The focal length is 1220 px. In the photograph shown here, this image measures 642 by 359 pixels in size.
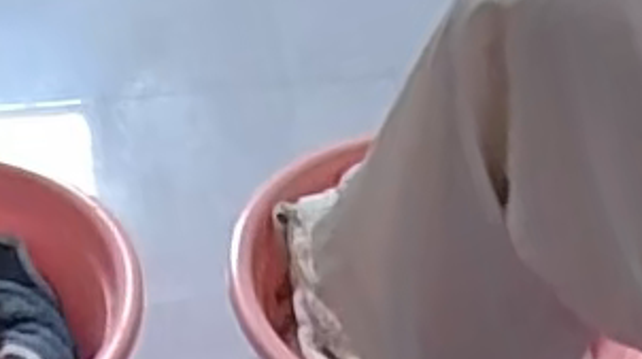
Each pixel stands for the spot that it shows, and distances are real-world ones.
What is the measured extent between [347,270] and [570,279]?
15.3cm

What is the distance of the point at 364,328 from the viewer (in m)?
0.615

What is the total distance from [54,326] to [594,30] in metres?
0.517

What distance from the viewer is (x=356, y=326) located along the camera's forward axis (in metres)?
0.616

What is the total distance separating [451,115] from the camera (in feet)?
1.696

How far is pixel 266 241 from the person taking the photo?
901 millimetres

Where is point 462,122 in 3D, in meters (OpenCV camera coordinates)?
(0.059, -0.024, 0.515)

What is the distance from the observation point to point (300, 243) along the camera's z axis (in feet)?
2.795

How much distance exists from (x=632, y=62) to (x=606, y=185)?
47 mm

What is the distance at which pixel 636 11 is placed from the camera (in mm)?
466

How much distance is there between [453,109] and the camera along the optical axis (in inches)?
20.23

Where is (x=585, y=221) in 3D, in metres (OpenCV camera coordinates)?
(0.102, 0.017, 0.475)

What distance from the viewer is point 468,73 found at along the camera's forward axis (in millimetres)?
499

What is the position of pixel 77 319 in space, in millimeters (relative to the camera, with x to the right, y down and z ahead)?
(-185, 106, 911)

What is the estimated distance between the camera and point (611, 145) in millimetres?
469
